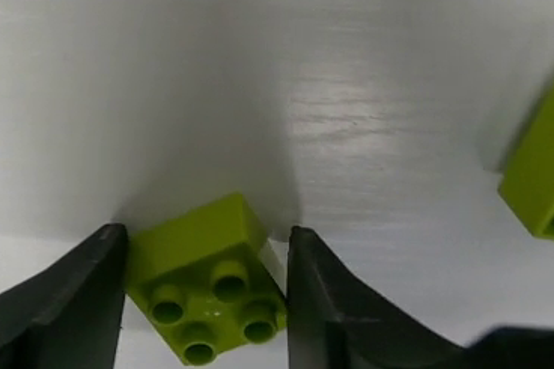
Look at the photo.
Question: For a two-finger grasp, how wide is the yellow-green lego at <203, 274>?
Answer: about 34 millimetres

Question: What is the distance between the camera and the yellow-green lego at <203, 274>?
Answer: about 137 millimetres

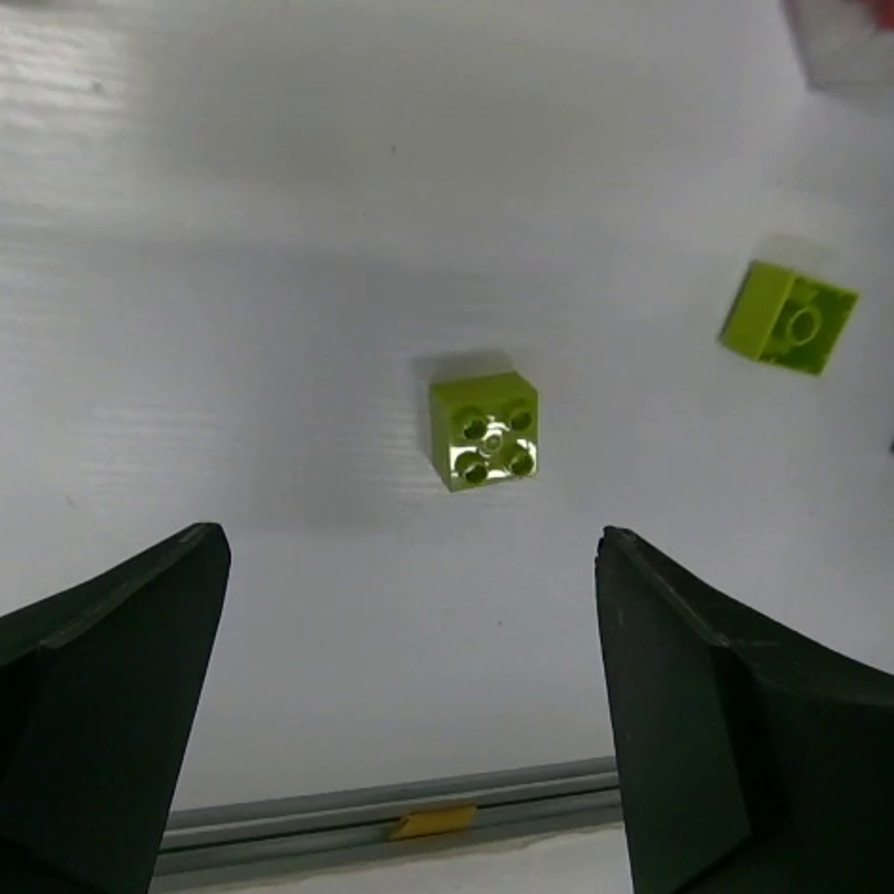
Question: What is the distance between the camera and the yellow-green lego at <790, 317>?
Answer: about 252 millimetres

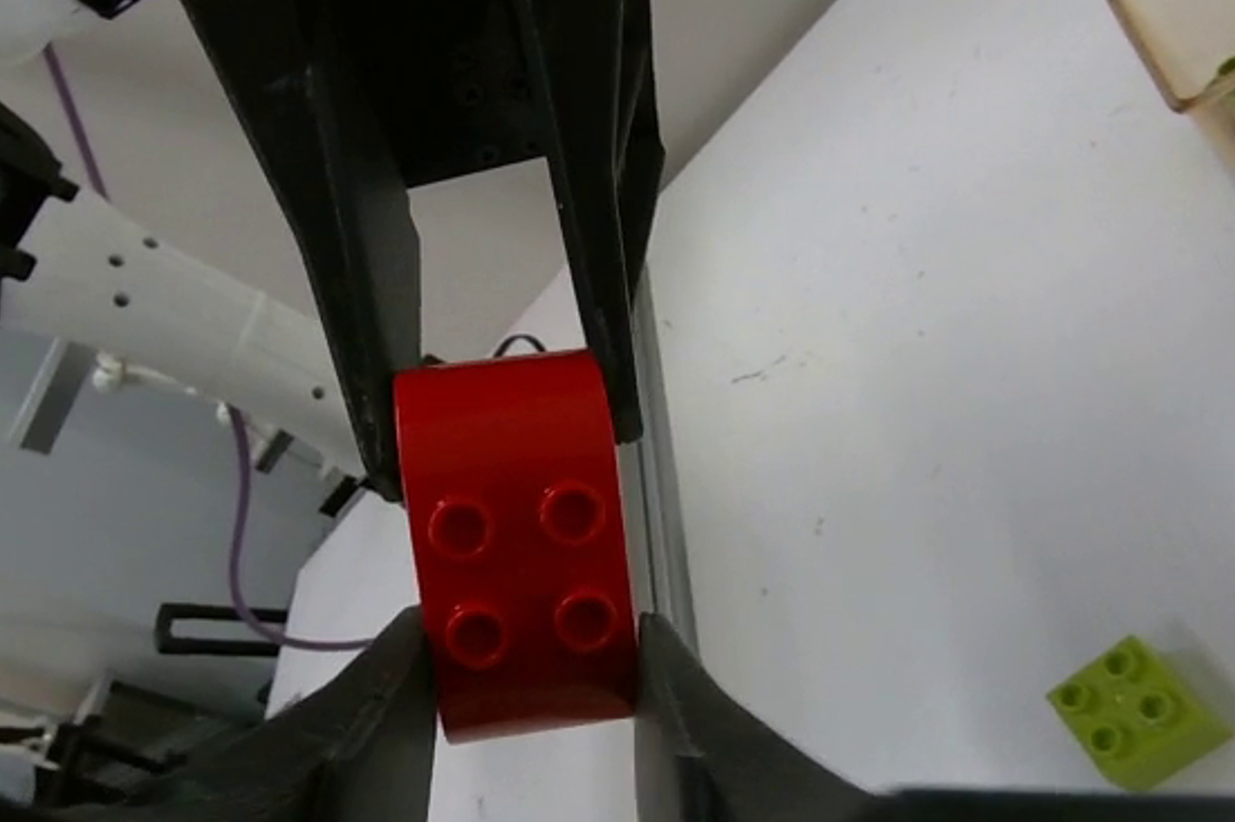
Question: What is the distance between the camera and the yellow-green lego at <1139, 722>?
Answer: about 245 millimetres

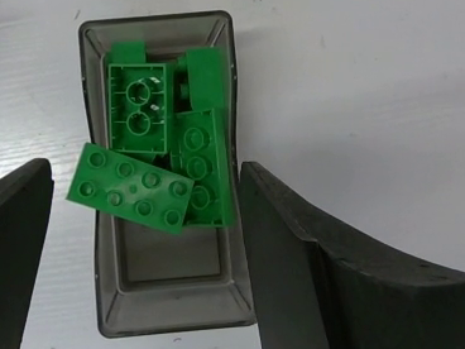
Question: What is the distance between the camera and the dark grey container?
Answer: about 306 millimetres

